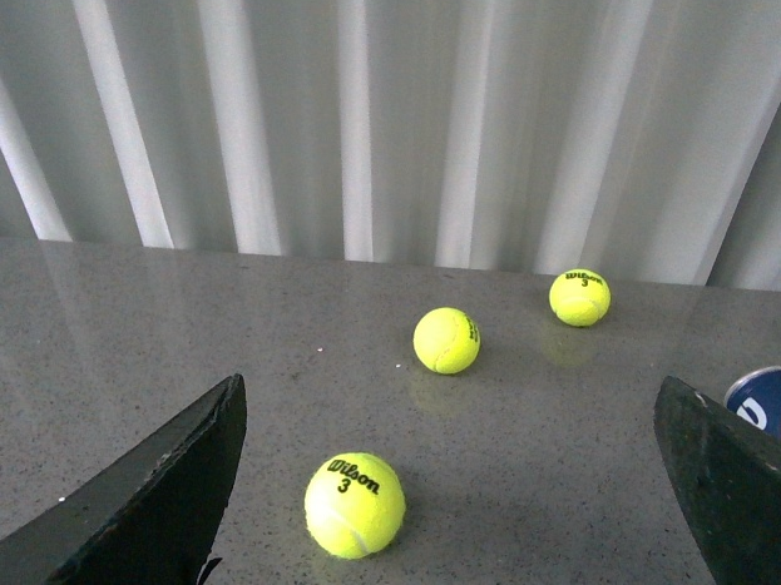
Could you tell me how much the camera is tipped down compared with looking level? 31 degrees
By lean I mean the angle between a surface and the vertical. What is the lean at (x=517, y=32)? 2 degrees
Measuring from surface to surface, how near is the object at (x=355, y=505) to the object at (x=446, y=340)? 15.9 cm
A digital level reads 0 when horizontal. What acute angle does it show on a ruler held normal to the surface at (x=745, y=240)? 4 degrees
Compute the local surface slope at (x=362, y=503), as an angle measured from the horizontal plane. 36 degrees
